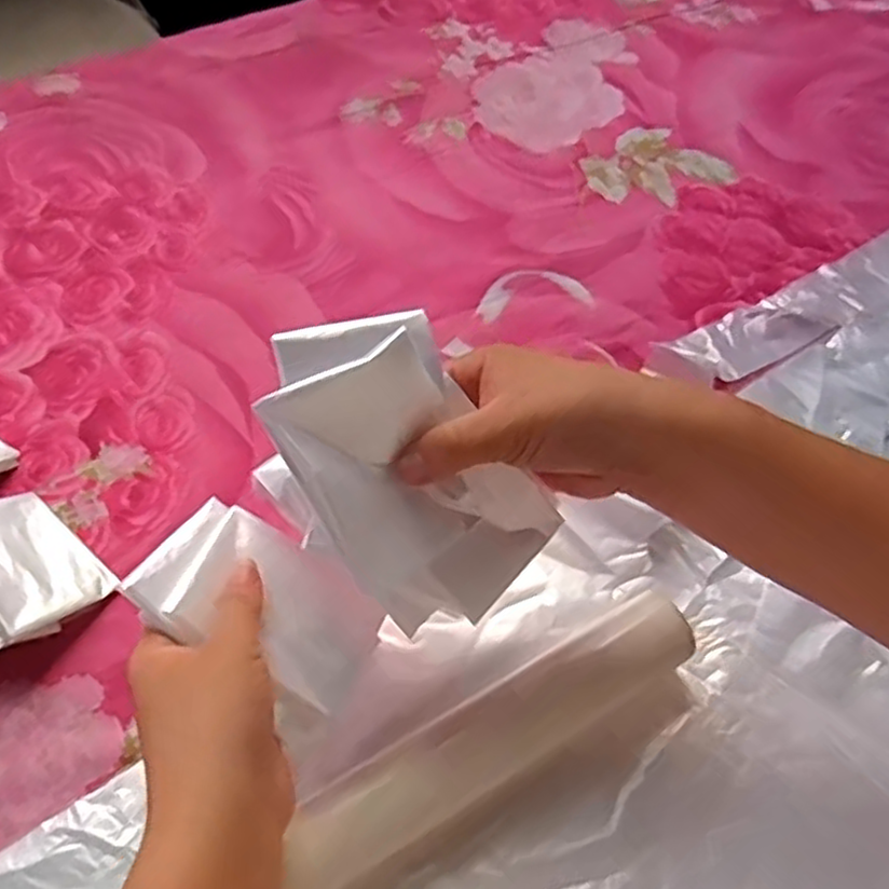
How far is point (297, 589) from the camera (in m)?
0.33
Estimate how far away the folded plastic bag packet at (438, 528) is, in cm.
31.7
